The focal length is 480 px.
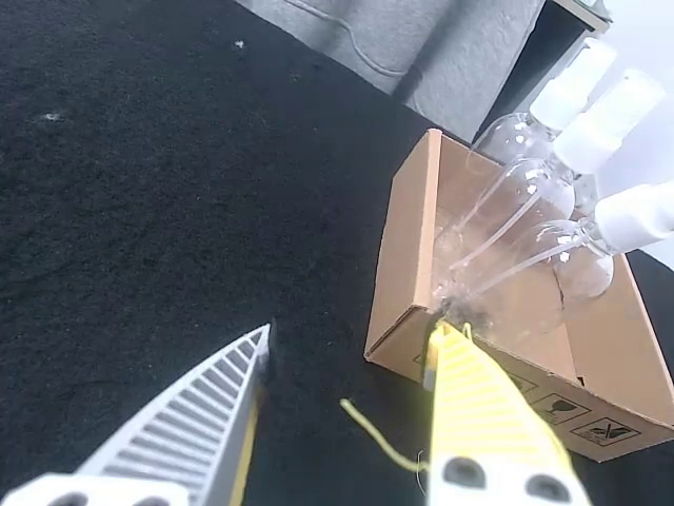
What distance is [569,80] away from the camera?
0.741 ft

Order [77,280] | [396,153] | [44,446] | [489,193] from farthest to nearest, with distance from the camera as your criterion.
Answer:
[396,153]
[489,193]
[77,280]
[44,446]

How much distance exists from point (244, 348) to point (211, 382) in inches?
0.73

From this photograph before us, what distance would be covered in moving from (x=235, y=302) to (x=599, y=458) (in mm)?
209

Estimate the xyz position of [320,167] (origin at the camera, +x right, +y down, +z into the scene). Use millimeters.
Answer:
(-3, -50, 302)

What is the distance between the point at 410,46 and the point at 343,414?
468 mm

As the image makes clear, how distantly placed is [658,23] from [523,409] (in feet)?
3.962

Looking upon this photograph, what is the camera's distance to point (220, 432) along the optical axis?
0.087 m

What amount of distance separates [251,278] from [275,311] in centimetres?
2.0

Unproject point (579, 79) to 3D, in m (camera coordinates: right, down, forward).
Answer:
(0.119, -0.078, 0.224)

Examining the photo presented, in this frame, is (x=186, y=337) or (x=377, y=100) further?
(x=377, y=100)

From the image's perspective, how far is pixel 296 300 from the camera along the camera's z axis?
0.768ft

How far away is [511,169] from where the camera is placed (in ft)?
0.794

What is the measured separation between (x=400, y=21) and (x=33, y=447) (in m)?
0.525

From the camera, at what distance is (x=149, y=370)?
18.6 cm

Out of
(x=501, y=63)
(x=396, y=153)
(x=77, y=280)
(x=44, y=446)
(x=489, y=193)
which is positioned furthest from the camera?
(x=501, y=63)

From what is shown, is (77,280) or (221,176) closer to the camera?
(77,280)

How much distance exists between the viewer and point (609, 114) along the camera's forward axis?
0.199 m

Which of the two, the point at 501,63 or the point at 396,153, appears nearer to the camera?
the point at 396,153

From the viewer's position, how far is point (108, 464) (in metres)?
0.076

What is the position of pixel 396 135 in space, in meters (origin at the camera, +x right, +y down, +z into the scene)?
(0.054, -0.084, 0.361)

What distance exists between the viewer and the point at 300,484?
186 mm

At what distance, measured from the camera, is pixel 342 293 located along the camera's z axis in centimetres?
25.0
